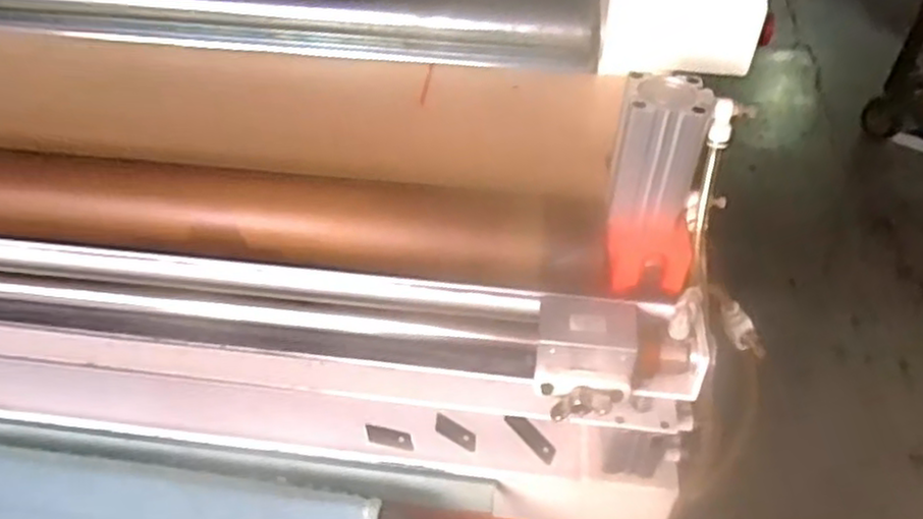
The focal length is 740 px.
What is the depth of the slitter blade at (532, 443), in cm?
67.9
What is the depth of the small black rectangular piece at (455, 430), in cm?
68.5
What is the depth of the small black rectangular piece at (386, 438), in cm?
67.9
